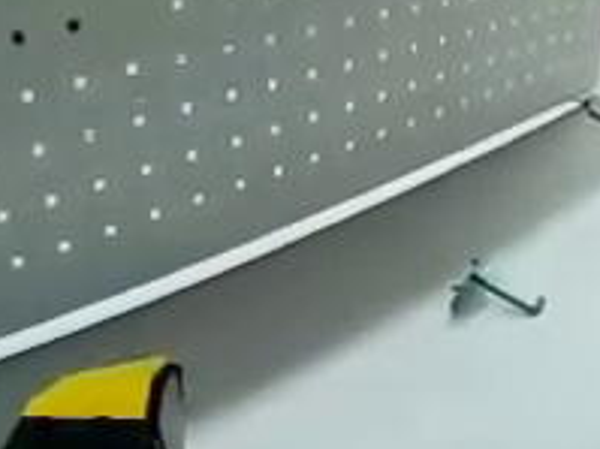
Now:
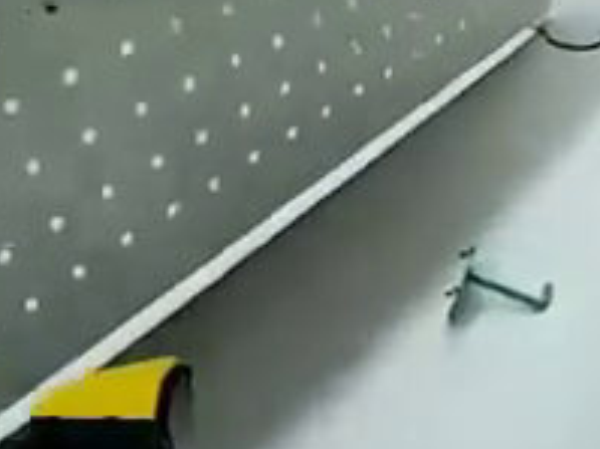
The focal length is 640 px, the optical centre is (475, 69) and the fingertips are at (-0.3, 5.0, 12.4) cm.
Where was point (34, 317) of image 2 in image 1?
[65, 257]
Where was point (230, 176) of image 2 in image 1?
[256, 181]
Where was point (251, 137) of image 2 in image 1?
[278, 152]
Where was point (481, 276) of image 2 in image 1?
[485, 279]
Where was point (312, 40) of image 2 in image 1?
[344, 81]
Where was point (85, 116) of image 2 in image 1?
[139, 104]
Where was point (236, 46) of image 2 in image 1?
[276, 73]
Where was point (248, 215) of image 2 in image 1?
[271, 218]
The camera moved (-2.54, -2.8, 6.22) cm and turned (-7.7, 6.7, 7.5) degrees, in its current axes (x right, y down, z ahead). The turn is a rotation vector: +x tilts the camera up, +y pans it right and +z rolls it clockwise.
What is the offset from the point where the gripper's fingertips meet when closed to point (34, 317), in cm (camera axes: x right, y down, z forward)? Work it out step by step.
Same point in image 1: (65, 257)
Lens distortion: too large to triangulate
Depth: about 19.5 cm
Right of the camera: about -17.5 cm
Down from the camera: about 9.9 cm
Offset = (right, down, depth) - fingertips = (-17.5, 9.9, 19.5) - (-0.3, 5.0, 12.4) = (-17.2, 4.9, 7.1) cm
Between the fingers? no
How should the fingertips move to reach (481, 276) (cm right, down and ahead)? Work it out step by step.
Same point in image 1: (485, 279)
Lens distortion: small
Corrected for the turn = (485, 279) rotated by (7.7, -6.7, -7.5) degrees = (432, 190)
Parallax in y = 190 - 276 = -86 px
Pixels from centre = 190 - 69 = 121 px
Depth = (focal length * move down - pixels from centre * move ahead) / parallax = (640 * (-2.8) - 121 * 6.22) / (-86) = (-1792 - 752.62) / (-86) = -2544.62 / (-86) = 29.6 cm
Right of the camera: about 0.3 cm
Down from the camera: about 9.9 cm
Offset = (right, down, depth) - fingertips = (0.3, 9.9, 29.6) - (-0.3, 5.0, 12.4) = (0.6, 4.9, 17.2) cm
Between the fingers? no
